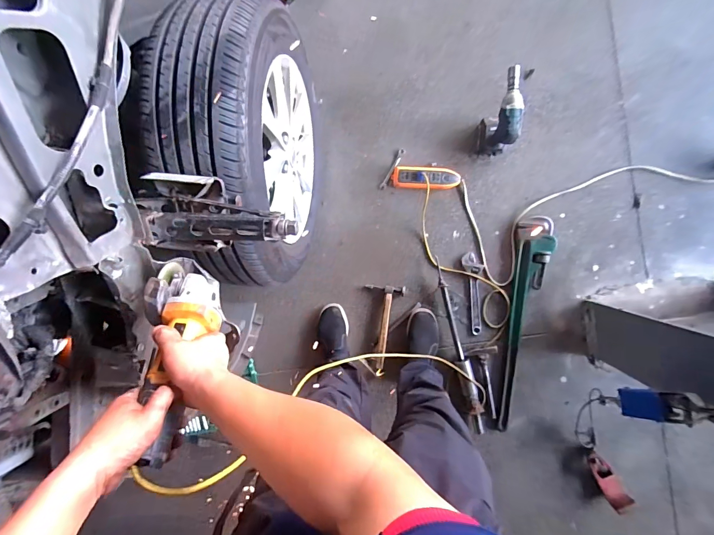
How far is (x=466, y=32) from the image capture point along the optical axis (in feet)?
4.050

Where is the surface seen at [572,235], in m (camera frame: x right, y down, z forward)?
(0.740, -0.110, 1.182)

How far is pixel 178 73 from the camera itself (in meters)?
0.599

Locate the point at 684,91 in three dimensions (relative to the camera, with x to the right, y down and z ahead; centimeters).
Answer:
(108.1, -58.2, 113.6)

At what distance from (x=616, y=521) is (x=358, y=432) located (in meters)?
1.440

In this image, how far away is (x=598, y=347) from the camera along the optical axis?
3.822 feet

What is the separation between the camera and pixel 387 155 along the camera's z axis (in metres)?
1.228

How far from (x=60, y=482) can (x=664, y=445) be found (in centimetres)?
163.8

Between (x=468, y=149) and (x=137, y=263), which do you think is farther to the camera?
(x=468, y=149)

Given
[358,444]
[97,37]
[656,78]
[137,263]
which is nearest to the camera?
[358,444]

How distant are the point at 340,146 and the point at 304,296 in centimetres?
56.9

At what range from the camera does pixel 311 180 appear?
1.154 meters

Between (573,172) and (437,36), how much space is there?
0.681 m

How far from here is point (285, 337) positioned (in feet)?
4.289

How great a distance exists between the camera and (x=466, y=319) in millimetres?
1235

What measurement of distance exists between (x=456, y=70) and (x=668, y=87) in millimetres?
648

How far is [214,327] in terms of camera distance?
1.686ft

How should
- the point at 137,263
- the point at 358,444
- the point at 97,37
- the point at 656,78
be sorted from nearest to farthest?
1. the point at 358,444
2. the point at 97,37
3. the point at 137,263
4. the point at 656,78

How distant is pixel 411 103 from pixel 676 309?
1.140 metres

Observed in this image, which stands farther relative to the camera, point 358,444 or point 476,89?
point 476,89

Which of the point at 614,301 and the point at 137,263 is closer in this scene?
the point at 137,263

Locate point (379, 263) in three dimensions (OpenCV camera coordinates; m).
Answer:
(0.080, -0.014, 1.253)

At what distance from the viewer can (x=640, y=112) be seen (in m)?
1.127
